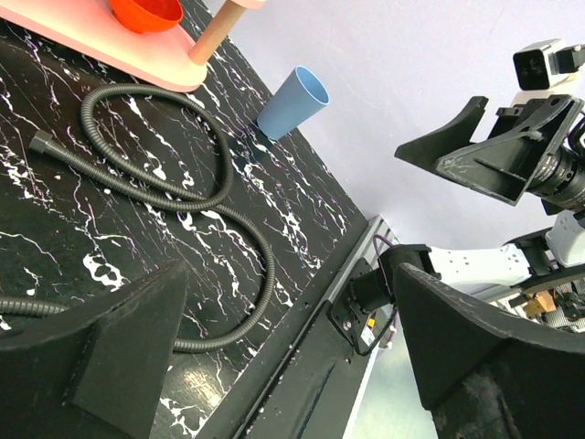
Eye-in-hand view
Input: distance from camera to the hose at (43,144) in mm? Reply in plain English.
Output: 354 millimetres from the camera.
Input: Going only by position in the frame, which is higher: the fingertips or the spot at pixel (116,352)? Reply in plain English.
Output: In the frame, the fingertips appear higher than the spot at pixel (116,352).
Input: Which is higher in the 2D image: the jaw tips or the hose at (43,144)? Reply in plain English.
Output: The hose at (43,144) is higher in the 2D image.
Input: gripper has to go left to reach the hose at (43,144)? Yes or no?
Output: Yes.
